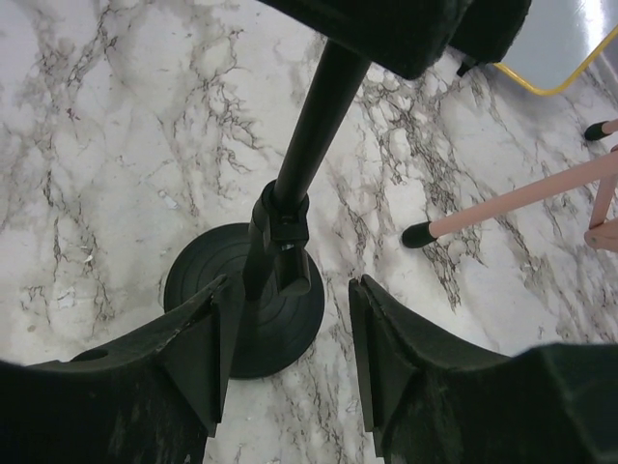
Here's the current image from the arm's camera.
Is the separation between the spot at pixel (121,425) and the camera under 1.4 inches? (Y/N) N
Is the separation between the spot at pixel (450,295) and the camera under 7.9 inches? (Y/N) N
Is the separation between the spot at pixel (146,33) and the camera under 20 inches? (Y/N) Y
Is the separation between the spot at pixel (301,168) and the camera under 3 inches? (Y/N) N
